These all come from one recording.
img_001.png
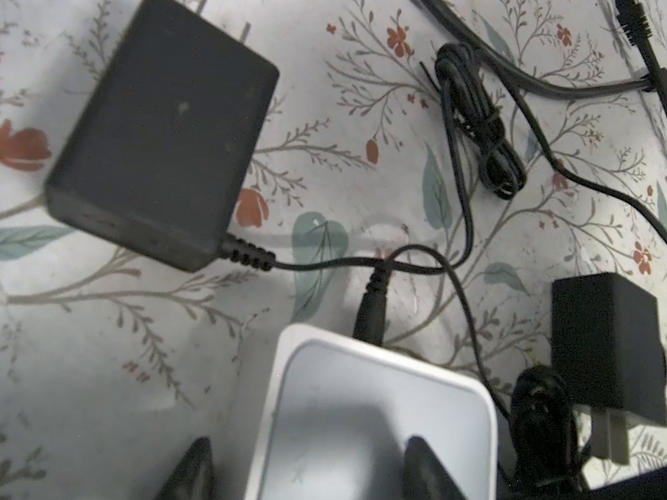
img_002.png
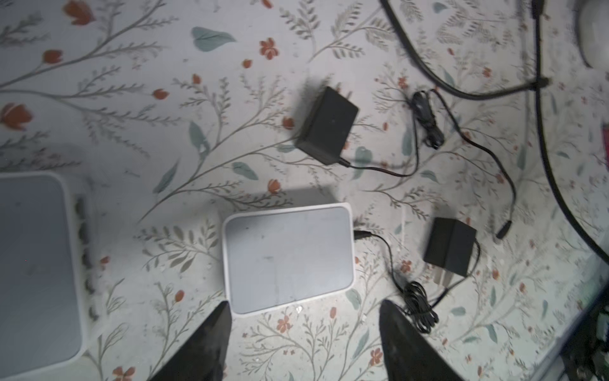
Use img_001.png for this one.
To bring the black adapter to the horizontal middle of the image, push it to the right.
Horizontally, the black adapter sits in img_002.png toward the right.
